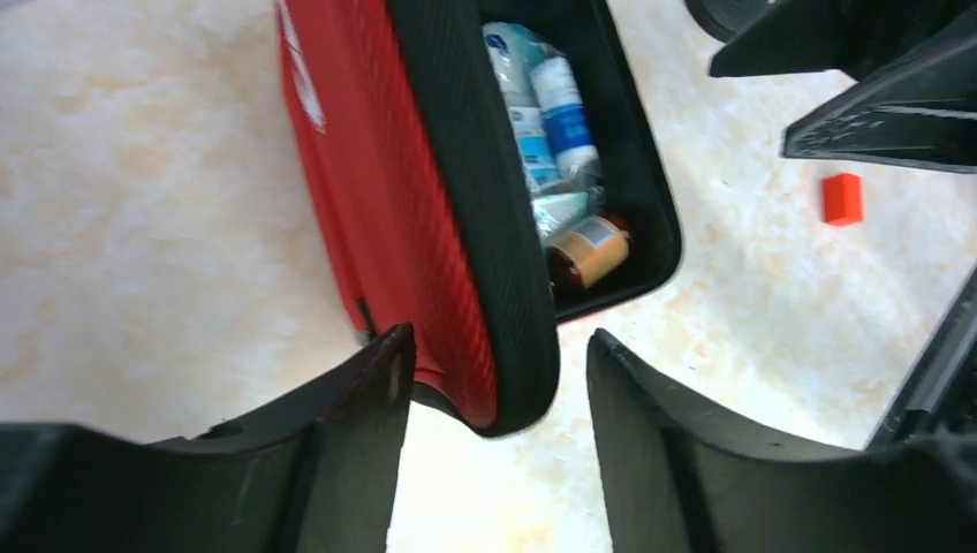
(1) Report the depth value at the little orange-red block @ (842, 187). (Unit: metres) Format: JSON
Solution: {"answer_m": 0.521}
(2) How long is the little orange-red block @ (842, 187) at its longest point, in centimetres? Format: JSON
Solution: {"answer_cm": 5.6}
